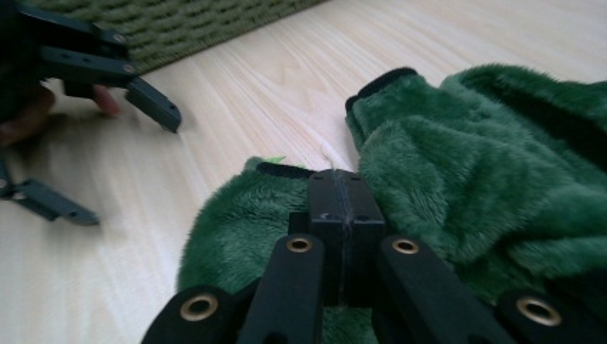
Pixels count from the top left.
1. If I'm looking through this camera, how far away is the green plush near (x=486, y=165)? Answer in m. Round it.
0.13 m from the camera.
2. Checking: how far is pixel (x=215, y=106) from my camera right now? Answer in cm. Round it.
Close to 25 cm.
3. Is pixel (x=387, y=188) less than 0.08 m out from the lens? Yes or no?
No.
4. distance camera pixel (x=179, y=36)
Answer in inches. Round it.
I'd say 11 in.
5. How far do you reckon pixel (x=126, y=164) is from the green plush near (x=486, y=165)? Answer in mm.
The distance is about 223 mm.
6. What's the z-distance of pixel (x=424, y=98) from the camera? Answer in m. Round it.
0.18 m from the camera.
